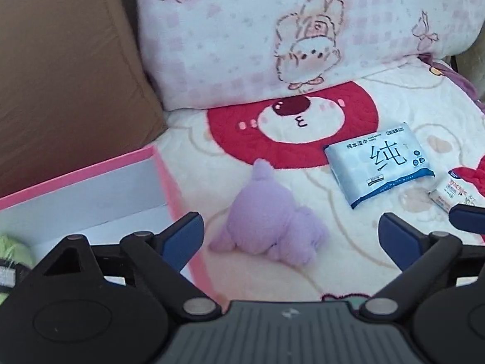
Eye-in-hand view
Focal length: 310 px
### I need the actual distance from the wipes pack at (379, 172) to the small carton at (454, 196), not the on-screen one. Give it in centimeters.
10.0

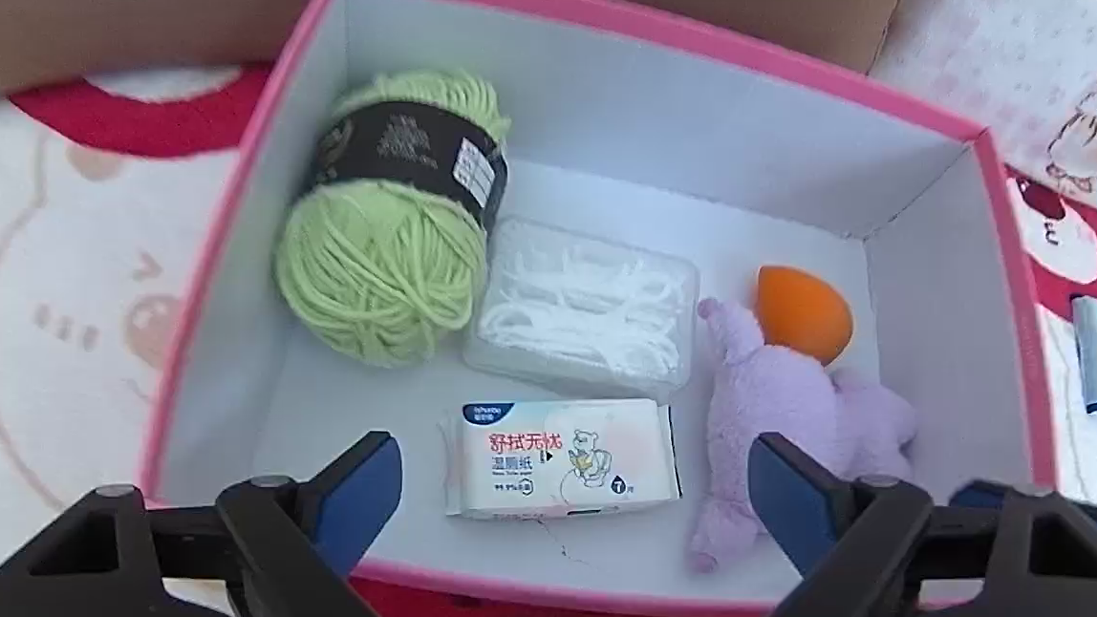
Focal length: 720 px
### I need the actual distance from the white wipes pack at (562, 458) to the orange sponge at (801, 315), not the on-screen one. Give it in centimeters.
12.3

